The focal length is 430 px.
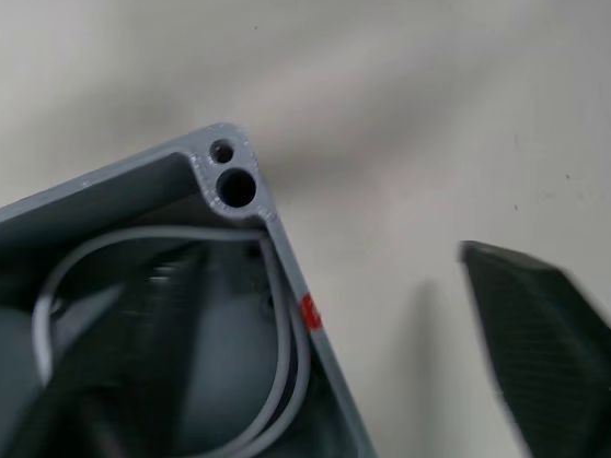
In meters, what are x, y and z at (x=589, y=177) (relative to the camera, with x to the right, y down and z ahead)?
(0.082, -0.015, 0.126)

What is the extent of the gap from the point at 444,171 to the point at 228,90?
0.065 metres

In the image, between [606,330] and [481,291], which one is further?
[481,291]

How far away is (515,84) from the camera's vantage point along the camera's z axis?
0.413 ft

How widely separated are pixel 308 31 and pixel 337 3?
0.040ft

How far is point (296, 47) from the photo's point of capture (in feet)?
0.402

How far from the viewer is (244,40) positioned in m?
0.122

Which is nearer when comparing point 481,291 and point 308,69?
point 481,291

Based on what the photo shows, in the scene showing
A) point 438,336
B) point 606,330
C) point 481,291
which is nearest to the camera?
point 606,330

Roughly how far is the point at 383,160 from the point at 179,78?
0.203 feet

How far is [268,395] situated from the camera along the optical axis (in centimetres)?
10.2

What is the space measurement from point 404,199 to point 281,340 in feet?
0.168

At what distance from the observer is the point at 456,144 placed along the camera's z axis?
0.403ft

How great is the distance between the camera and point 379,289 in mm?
118

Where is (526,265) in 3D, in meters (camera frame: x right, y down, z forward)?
(0.041, 0.007, 0.080)

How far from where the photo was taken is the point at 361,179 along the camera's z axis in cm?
12.0

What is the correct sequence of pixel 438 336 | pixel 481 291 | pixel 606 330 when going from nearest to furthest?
pixel 606 330, pixel 481 291, pixel 438 336

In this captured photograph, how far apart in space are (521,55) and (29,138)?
0.143 metres

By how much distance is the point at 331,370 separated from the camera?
0.072m

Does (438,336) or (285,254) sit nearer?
(285,254)

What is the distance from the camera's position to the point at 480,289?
0.312 ft

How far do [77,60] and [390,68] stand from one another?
0.291 feet

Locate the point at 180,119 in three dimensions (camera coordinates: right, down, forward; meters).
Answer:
(-0.035, -0.030, 0.118)
